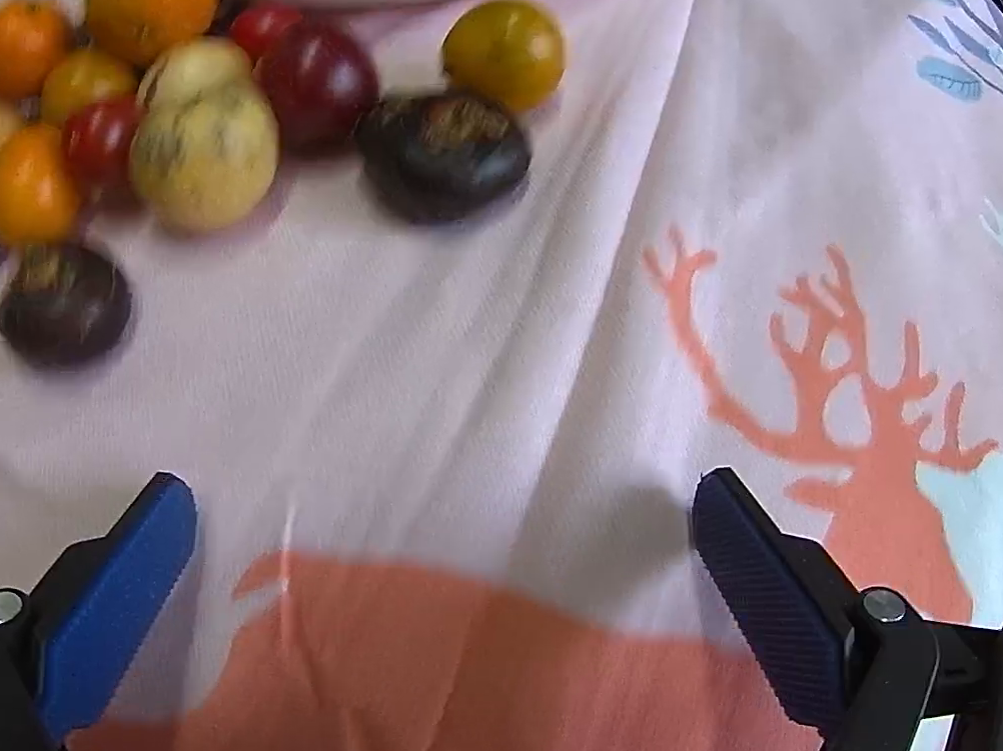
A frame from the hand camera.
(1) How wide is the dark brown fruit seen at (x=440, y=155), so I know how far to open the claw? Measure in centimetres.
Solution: 4.3 cm
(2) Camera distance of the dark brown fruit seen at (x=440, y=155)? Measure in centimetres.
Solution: 15.3 cm
